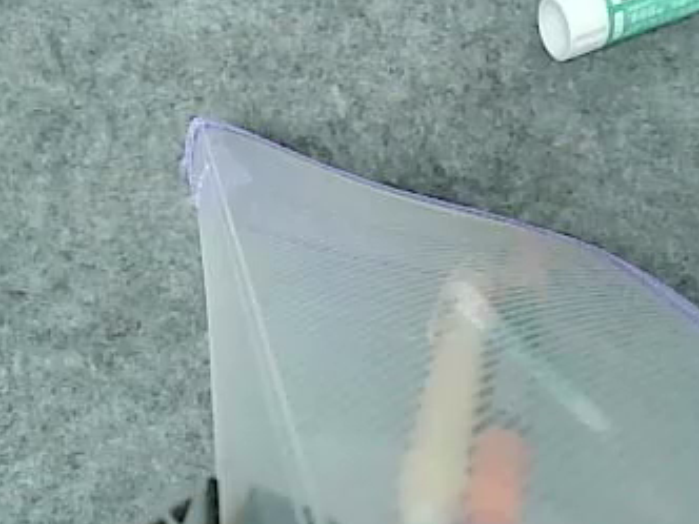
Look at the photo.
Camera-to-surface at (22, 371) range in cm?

Approximately 26.7 centimetres.

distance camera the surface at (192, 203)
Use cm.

Approximately 28.4 centimetres.

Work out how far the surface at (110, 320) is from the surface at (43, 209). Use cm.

Approximately 3.9 centimetres.

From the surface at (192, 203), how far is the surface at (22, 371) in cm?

Approximately 7.0 centimetres.

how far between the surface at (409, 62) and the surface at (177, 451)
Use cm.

Approximately 13.8 centimetres.

